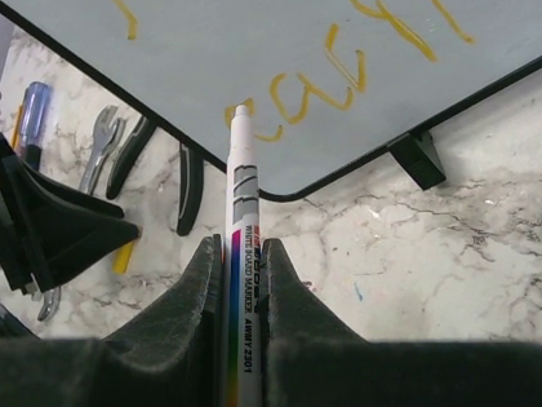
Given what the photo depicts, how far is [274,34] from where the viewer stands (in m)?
0.203

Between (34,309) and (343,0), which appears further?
(34,309)

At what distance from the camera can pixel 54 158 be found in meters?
0.566

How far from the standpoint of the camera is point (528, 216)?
22.0 cm

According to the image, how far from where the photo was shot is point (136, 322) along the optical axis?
89 mm

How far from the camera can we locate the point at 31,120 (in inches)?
23.37

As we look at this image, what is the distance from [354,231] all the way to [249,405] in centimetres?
19.2

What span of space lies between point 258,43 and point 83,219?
0.226 m

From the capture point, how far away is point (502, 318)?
8.70 inches

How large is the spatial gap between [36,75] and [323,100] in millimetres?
546

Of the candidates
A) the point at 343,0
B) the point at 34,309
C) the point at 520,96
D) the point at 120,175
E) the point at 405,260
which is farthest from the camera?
the point at 34,309

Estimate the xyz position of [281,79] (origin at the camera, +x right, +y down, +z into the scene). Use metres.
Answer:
(0.005, -0.055, 0.222)

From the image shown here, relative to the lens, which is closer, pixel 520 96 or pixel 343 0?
pixel 343 0

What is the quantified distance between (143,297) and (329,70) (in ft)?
0.859

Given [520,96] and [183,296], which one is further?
[520,96]

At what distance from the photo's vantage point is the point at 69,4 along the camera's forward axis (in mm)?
201

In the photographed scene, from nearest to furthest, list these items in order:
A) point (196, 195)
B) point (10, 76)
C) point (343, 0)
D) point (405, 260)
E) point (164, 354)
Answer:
point (164, 354) < point (343, 0) < point (405, 260) < point (196, 195) < point (10, 76)

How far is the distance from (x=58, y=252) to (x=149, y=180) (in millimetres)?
95

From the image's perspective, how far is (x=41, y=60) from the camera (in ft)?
2.126

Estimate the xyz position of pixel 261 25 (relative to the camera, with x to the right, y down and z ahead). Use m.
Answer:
(-0.004, -0.072, 0.200)

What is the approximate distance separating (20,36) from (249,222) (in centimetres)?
73.4

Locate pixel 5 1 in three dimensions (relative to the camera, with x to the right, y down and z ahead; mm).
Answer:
(-110, -83, 203)

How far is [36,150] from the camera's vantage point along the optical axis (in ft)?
1.932
